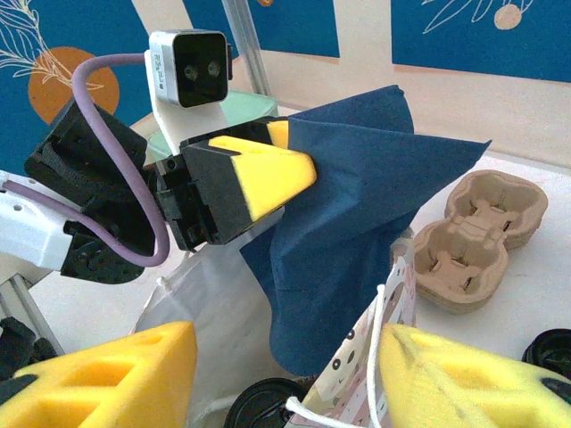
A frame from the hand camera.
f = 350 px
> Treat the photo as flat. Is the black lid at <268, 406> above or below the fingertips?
Below.
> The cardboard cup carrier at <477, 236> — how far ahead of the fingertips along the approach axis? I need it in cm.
30.4 centimetres.
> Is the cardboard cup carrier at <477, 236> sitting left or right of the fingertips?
Right.
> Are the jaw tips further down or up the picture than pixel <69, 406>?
Up.
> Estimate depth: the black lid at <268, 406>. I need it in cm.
29.6 centimetres.
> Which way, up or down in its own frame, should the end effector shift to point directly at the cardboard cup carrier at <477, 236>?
Down.
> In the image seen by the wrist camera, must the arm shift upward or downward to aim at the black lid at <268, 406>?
Down.
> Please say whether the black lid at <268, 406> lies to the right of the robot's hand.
No.
